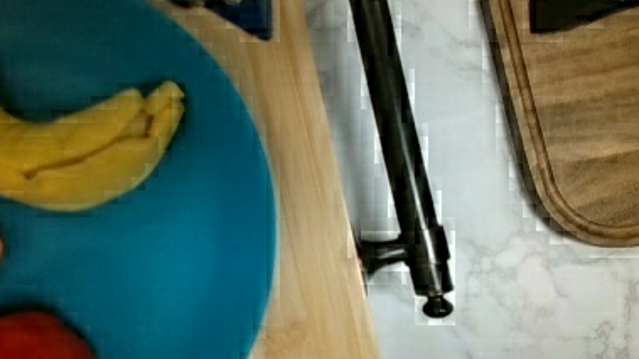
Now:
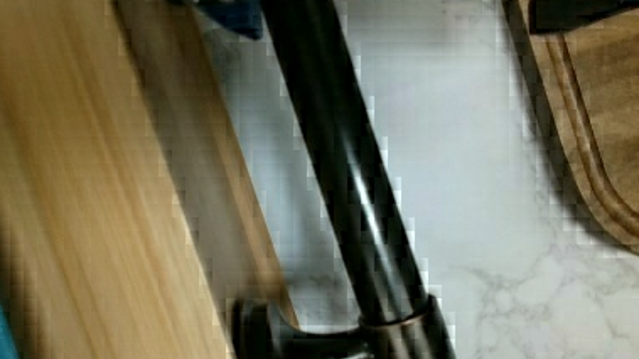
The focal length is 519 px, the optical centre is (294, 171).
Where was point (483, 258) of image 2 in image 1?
[474, 234]
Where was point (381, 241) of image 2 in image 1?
[415, 189]
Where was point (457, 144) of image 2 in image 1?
[462, 158]
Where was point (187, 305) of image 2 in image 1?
[329, 190]
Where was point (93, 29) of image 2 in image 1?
[301, 62]
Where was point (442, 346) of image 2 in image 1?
[444, 247]
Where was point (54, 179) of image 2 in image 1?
[275, 126]
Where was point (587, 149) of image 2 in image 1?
[544, 166]
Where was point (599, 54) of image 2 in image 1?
[554, 109]
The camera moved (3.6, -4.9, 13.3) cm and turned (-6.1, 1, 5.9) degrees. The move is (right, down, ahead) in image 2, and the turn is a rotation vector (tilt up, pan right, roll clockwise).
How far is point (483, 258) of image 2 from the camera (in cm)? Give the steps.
In image 1: (474, 234)
Lens distortion: small
Corrected for the turn = (474, 234) rotated by (6.1, -1, -5.9) degrees = (466, 160)
Shift in y = 160 - 258 = -98 px
Pixels from centre = 160 - 171 = -11 px
Depth = (focal length * move down - pixels from centre * move ahead) / shift = (519 * (-4.9) - (-11) * 13.3) / (-98) = (-2543.1 - (-146.3)) / (-98) = -2396.8 / (-98) = 24.5 cm
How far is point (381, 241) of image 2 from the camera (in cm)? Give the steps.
In image 1: (415, 189)
Lens distortion: small
Corrected for the turn = (415, 189) rotated by (6.1, -1, -5.9) degrees = (404, 122)
Shift in y = 122 - 241 = -119 px
Pixels from centre = 122 - 171 = -49 px
Depth = (focal length * move down - pixels from centre * move ahead) / shift = (519 * (-4.9) - (-49) * 13.3) / (-119) = (-2543.1 - (-651.7)) / (-119) = -1891.4 / (-119) = 15.9 cm
